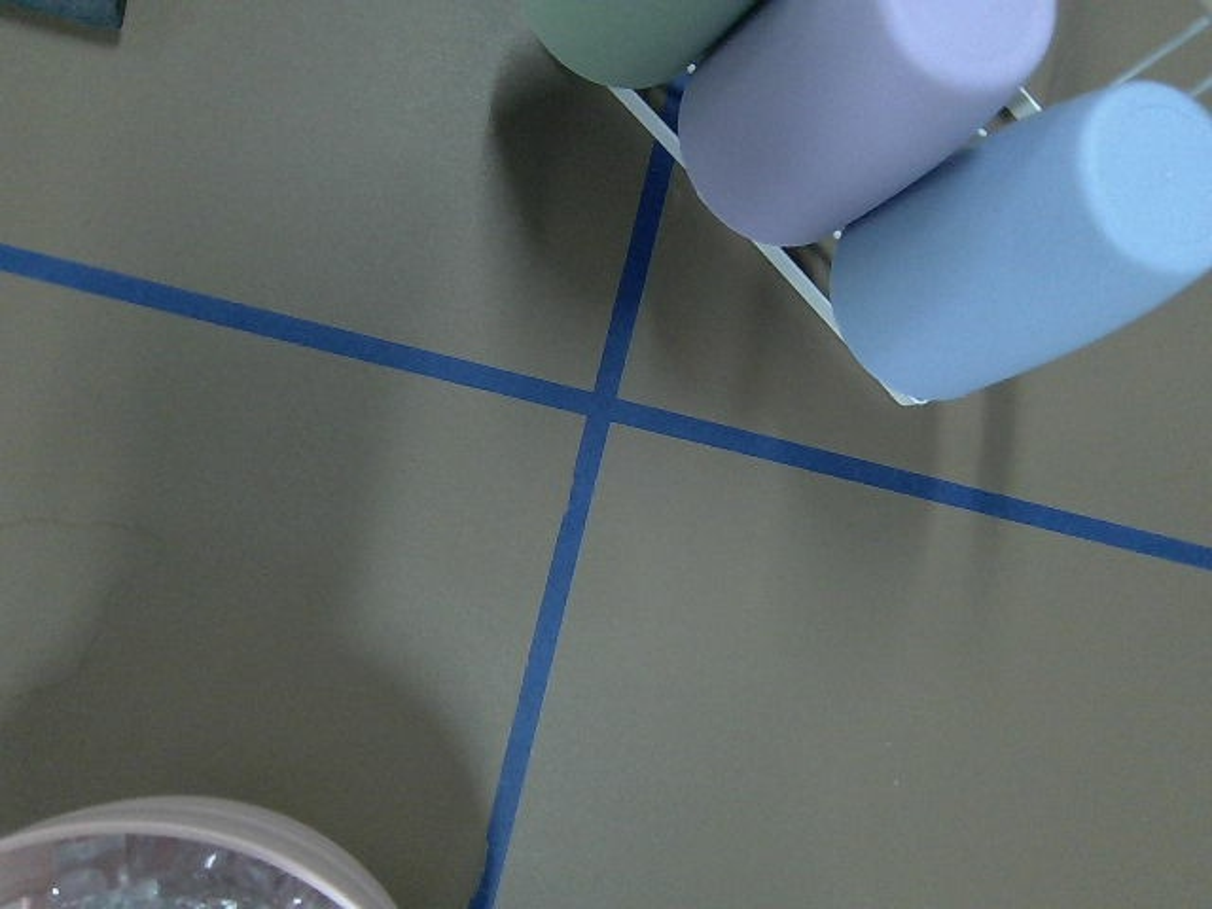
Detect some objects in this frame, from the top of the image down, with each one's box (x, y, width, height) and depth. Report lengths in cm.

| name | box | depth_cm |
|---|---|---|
| purple cup | [680, 0, 375, 246] | 24.2 |
| blue cup | [831, 81, 381, 319] | 22.1 |
| white bowl | [0, 797, 396, 112] | 26.8 |

